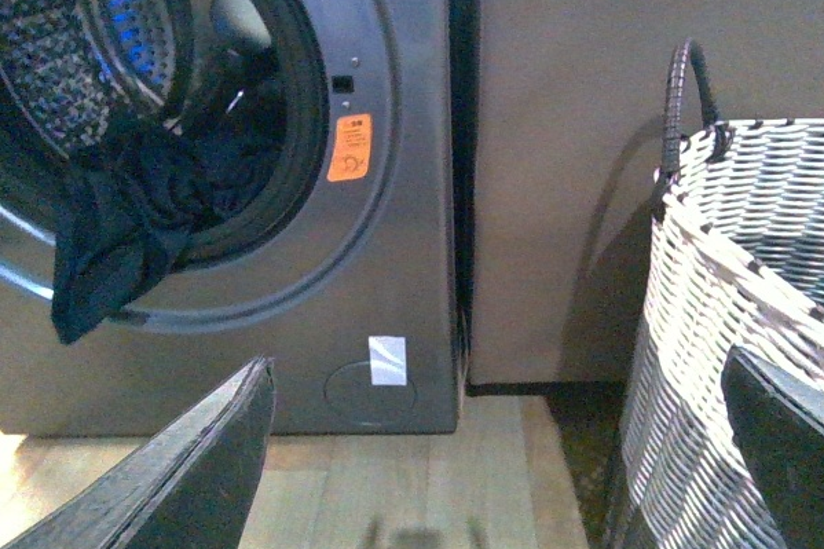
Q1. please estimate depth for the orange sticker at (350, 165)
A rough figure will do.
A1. 16 in

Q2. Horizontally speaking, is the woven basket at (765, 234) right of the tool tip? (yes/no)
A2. yes

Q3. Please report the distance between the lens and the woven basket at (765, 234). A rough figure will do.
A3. 17 in

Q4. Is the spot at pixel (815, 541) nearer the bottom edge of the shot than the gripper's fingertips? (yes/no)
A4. yes

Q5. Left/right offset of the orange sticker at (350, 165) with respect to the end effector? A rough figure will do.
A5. left by 3 in

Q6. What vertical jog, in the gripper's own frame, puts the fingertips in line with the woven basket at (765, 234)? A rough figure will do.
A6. down by 6 in

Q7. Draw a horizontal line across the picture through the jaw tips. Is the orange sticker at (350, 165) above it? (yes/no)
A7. yes

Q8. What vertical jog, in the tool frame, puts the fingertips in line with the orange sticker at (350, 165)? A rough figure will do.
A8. down by 3 in

